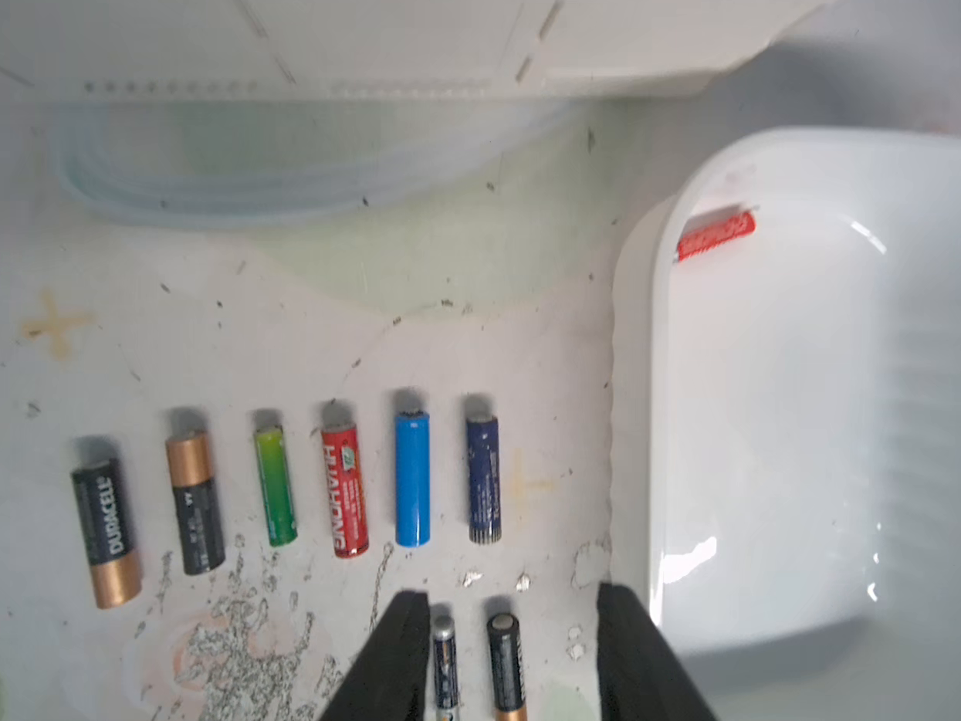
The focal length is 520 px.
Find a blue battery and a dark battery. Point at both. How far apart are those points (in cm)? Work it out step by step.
Blue battery: at (413, 424), depth ≈ 20.2 cm
Dark battery: at (191, 475), depth ≈ 19.0 cm
Offset in the image plane ≈ 8.0 cm
Depth offset = 20.2 − 19.0 = 1.2 cm
Distance = √(offset in the image plane² + depth offset²) = √(8.0² + 1.2²) = 8.1 cm
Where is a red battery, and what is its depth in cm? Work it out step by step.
Location: (340, 434)
Opposite edges: (337, 421), (352, 556)
Span in pixels = √((352 − 337)² + (556 − 421)²) = 136 px
Actual span ≈ 4.9 cm
Depth = focal length × actual span / span in pixels = 520 × 4.9 / 136 = 18.7 cm
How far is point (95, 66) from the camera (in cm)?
15.6
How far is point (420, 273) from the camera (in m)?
0.210
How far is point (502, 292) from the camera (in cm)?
21.6
